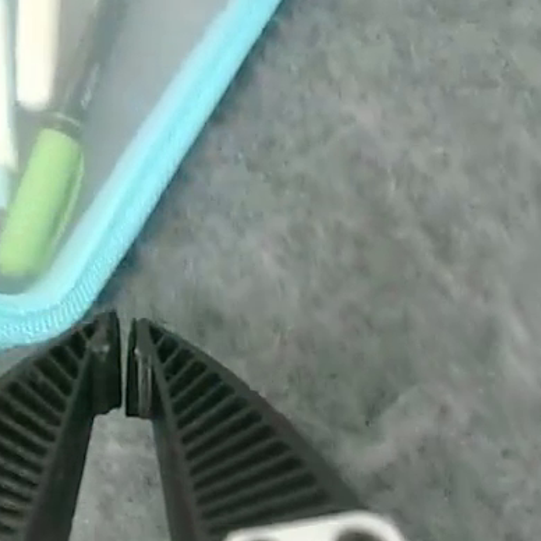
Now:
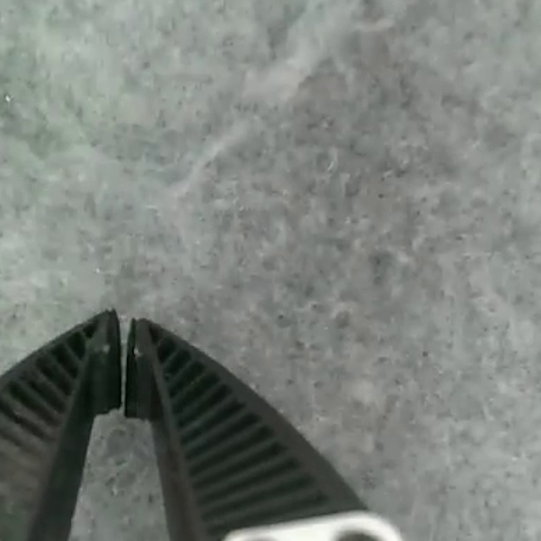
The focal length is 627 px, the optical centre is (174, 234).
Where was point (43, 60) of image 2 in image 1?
hidden
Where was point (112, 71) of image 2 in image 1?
hidden
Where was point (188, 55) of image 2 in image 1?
[303, 403]
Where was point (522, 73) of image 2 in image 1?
[536, 494]
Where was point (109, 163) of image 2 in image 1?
hidden
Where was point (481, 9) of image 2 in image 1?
[518, 436]
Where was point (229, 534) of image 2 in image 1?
on the gripper
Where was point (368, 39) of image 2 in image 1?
[432, 433]
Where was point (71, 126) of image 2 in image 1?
hidden
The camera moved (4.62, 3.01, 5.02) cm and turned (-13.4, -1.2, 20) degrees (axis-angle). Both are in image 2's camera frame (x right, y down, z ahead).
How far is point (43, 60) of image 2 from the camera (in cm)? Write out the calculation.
Match in image 1: hidden, so can't triangulate
Depth ~ 13.5 cm
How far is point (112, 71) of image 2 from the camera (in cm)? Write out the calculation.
Match in image 1: hidden, so can't triangulate
Depth ~ 13.8 cm
